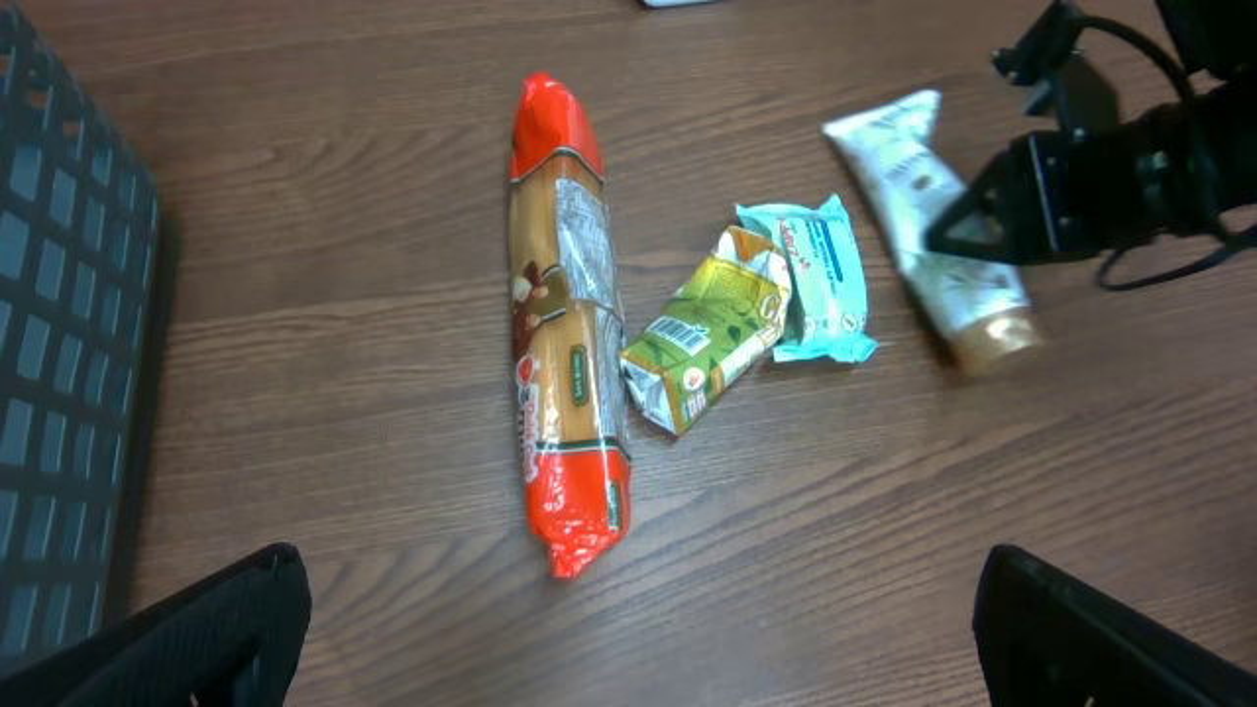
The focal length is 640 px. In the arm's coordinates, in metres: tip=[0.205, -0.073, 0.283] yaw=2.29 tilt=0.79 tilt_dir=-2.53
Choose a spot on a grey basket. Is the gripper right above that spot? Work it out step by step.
Grey basket: at (85, 254)
Going straight down, the gripper lands at: (575, 572)
Offset right in the picture ≈ -0.240 m
Offset up in the picture ≈ 0.141 m
Picture right, in the arm's axes = (cos(yaw), sin(yaw)) = (cos(2.29), sin(2.29)) = (-0.659, 0.752)
Picture up, in the arm's axes = (-sin(yaw), cos(yaw)) = (-0.752, -0.659)
Move = offset right × picture right + offset up × picture up = -0.240 × (-0.659, 0.752) + 0.141 × (-0.752, -0.659) = (0.052, -0.273) m
Target = tip + move = (0.205, -0.073) + (0.052, -0.273) = (0.257, -0.346) m
Distance to move = √(0.052² + (-0.273)²) = 0.278 m
Lined up (within 0.02 m)? 0.278 ≥ 0.02, so no
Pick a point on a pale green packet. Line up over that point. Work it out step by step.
Pale green packet: at (810, 232)
Going straight down, the gripper lands at: (575, 572)
Offset right in the picture ≈ 0.144 m
Offset up in the picture ≈ 0.209 m
Picture right, in the arm's axes = (cos(yaw), sin(yaw)) = (cos(2.29), sin(2.29)) = (-0.659, 0.752)
Picture up, in the arm's axes = (-sin(yaw), cos(yaw)) = (-0.752, -0.659)
Move = offset right × picture right + offset up × picture up = 0.144 × (-0.659, 0.752) + 0.209 × (-0.752, -0.659) = (-0.252, -0.029) m
Target = tip + move = (0.205, -0.073) + (-0.252, -0.029) = (-0.047, -0.102) m
Distance to move = √((-0.252)² + (-0.029)²) = 0.254 m
Lined up before moving (within 0.02 m)? 0.254 ≥ 0.02, so no
